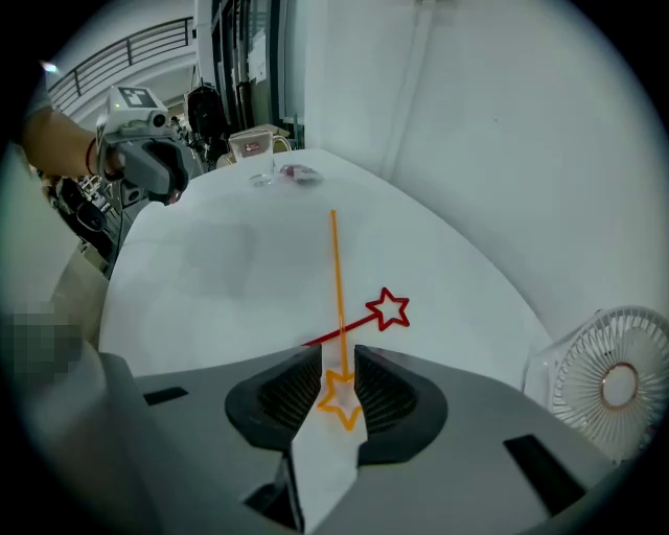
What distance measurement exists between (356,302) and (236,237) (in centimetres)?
17.9

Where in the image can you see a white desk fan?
[612,382]

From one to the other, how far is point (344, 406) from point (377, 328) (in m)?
0.072

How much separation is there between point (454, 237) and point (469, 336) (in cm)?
17.2

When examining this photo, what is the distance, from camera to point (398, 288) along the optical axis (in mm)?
165

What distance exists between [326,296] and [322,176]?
0.847 feet

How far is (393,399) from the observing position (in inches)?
2.50

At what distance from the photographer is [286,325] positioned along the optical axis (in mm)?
133

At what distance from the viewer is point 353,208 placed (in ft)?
0.819

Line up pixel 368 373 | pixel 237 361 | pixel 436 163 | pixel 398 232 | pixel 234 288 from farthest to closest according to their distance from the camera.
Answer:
pixel 436 163, pixel 398 232, pixel 234 288, pixel 237 361, pixel 368 373

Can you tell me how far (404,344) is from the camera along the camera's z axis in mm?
130

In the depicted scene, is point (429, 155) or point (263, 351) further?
point (429, 155)

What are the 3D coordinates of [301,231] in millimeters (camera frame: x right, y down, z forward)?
(-47, -50, 207)

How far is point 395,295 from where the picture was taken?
160 millimetres

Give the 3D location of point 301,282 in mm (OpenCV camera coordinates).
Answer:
(-36, 15, 160)

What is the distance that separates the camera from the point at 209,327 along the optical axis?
121mm

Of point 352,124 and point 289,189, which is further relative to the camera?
point 352,124

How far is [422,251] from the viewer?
204 mm
